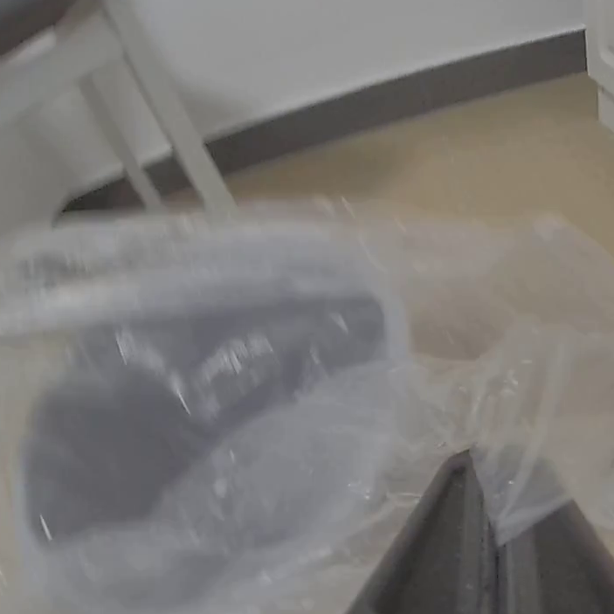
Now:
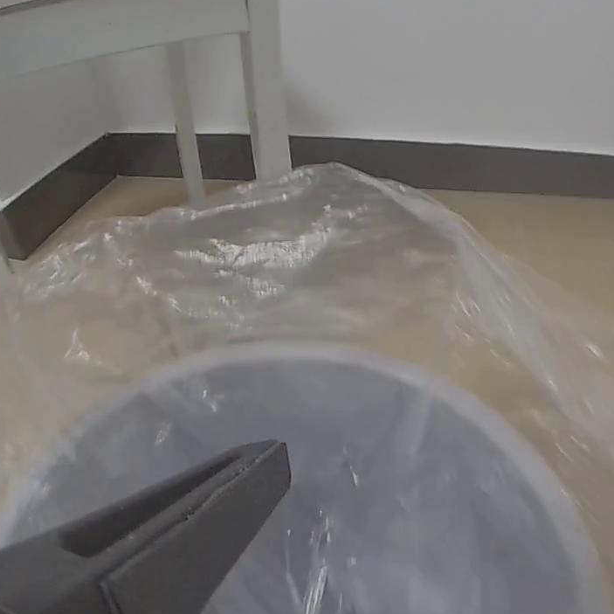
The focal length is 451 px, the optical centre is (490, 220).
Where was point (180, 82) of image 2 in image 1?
[109, 125]
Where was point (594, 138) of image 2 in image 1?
[484, 36]
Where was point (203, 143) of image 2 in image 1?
[151, 172]
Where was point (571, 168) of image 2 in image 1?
[475, 70]
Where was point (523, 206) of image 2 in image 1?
[443, 119]
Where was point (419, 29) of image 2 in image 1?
out of view
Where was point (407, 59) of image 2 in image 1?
[291, 29]
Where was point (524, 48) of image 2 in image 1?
out of view
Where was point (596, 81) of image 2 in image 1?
out of view
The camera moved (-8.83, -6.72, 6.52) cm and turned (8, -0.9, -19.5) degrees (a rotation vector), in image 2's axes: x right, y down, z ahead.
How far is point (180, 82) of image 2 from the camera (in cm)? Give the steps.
In image 1: (109, 125)
Lens distortion: too large to triangulate
Depth ≈ 55.2 cm
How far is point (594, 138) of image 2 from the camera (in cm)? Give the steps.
In image 1: (484, 36)
Lens distortion: too large to triangulate
Depth ≈ 79.8 cm
